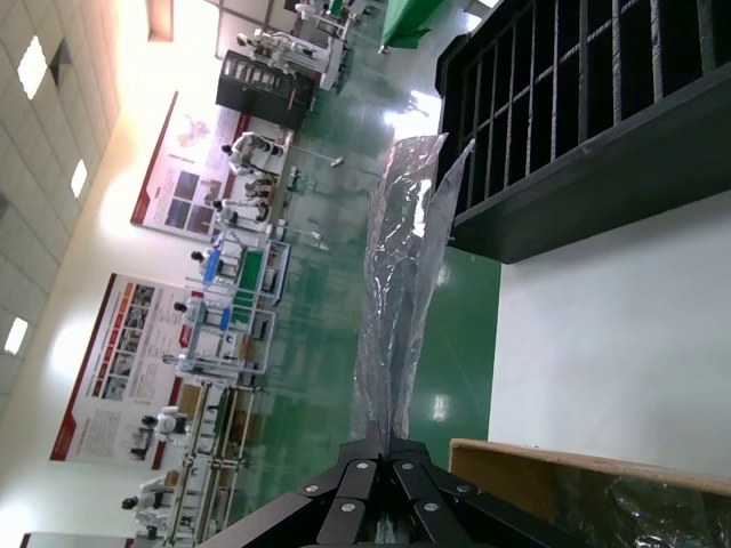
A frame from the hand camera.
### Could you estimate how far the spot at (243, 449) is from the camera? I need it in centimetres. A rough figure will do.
621 cm.

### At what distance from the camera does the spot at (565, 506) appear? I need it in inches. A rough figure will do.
18 in.

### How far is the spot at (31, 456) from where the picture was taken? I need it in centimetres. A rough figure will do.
638 cm.

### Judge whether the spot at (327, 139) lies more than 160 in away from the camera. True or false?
True.

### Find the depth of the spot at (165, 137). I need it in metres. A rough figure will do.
7.95 m.

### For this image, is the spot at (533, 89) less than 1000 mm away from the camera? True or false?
True.

